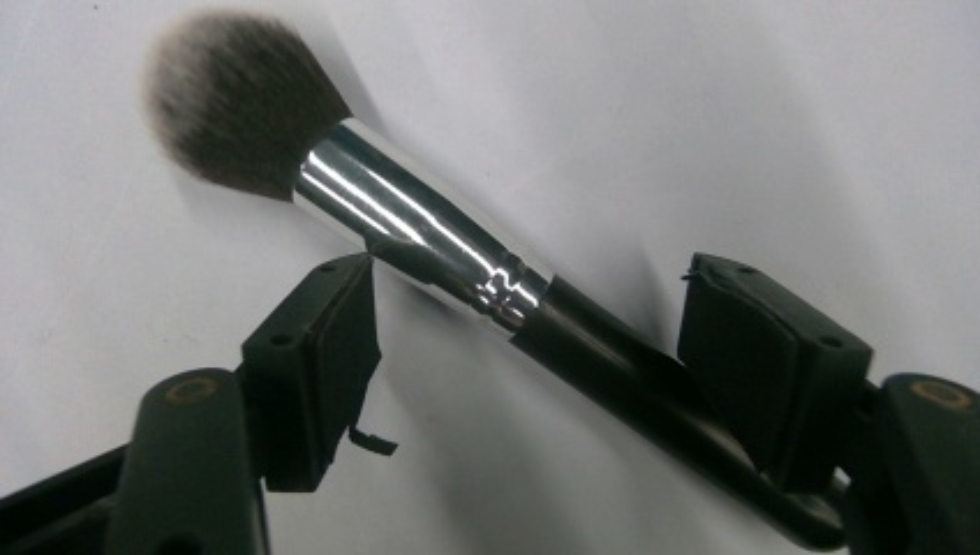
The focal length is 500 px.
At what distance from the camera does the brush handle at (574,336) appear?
98 mm.

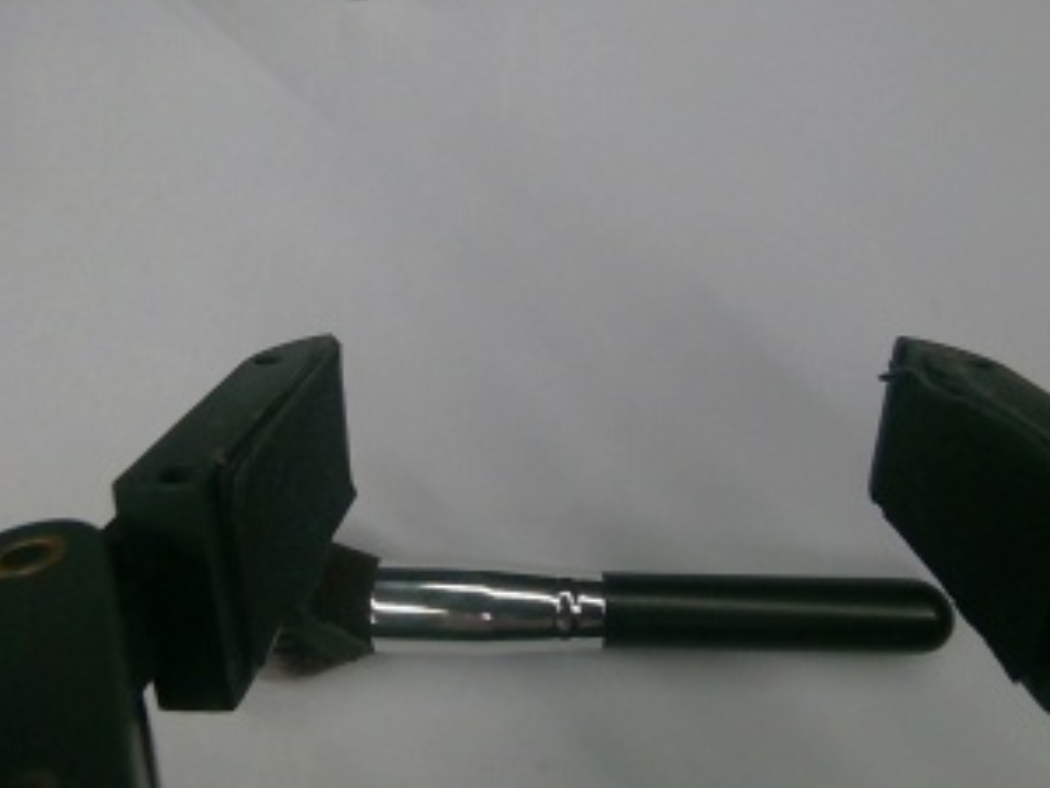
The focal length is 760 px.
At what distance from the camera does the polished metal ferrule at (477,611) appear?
166 mm.

